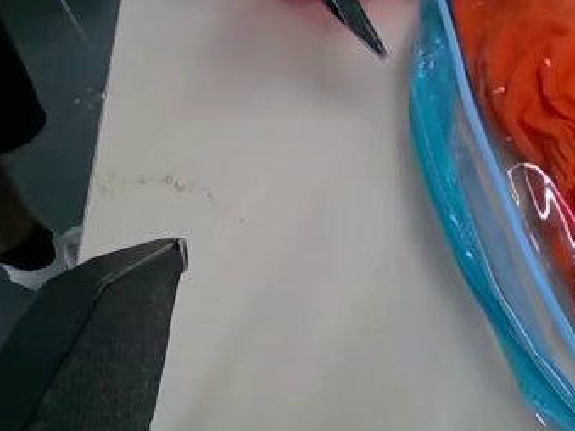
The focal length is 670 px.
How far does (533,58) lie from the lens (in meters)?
0.235

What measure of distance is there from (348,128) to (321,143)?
0.014m

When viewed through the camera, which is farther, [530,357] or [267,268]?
[267,268]

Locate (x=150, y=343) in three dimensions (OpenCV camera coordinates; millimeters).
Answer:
(-18, 17, 90)

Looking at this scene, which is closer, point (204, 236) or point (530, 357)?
point (530, 357)

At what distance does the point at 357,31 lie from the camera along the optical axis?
0.265m

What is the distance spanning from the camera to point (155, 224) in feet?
0.846

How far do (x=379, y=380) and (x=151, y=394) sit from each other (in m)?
0.119

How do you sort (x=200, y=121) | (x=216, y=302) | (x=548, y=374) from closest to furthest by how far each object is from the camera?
(x=548, y=374) → (x=216, y=302) → (x=200, y=121)

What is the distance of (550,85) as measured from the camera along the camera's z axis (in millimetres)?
224

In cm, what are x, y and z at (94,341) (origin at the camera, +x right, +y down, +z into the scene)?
(-2.0, 1.3, 7.3)

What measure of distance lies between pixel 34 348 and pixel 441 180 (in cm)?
18.0

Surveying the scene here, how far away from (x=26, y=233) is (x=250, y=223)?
0.902m

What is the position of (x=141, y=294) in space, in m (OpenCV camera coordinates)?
(-0.018, 0.010, 0.088)

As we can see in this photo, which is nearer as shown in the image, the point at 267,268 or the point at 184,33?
the point at 267,268

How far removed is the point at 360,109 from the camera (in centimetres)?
27.9

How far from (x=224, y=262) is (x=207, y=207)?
28 millimetres

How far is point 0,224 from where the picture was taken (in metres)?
0.987

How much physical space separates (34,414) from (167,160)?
0.224 m

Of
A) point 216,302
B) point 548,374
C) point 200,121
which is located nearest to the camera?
point 548,374

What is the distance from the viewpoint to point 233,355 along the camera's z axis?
214mm

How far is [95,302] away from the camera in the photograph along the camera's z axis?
0.075 meters

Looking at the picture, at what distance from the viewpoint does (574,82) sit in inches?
8.71
